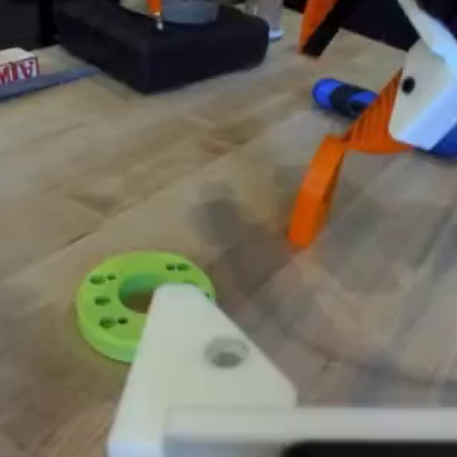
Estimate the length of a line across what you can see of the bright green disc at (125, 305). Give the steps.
Real size: about 8.6 cm
Endpoints: (83, 336), (186, 261)
Apparent size = sqrt((186 - 83)^2 + (336 - 261)^2) = 127 px
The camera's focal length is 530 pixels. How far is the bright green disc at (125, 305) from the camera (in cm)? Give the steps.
Depth = focal length * real size / apparent size = 530 * 8.6 / 127 = 35.9 cm
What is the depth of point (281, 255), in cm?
43.8
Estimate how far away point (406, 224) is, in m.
0.510
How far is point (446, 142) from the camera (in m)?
0.614
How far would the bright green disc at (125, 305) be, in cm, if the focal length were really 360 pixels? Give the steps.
Depth = focal length * real size / apparent size = 360 * 8.6 / 127 = 24.4 cm
